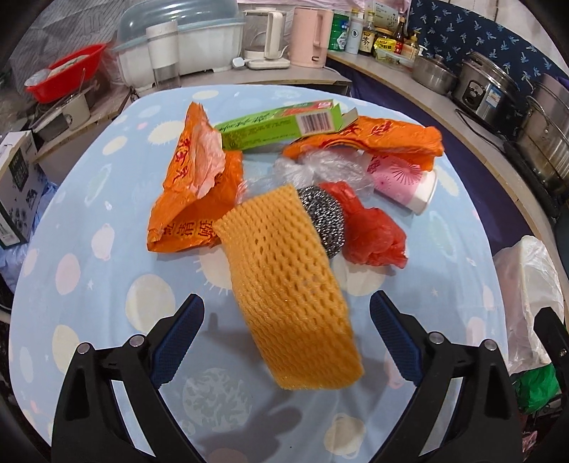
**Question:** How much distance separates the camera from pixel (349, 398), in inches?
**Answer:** About 4.8in

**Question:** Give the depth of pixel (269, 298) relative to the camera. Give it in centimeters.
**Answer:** About 11.8cm

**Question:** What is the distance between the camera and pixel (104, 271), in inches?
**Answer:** About 5.9in

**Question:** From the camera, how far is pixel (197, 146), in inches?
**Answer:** About 5.7in

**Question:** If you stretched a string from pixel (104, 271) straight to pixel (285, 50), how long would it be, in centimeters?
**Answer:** About 84.1cm

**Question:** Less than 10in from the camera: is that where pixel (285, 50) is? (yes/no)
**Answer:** No

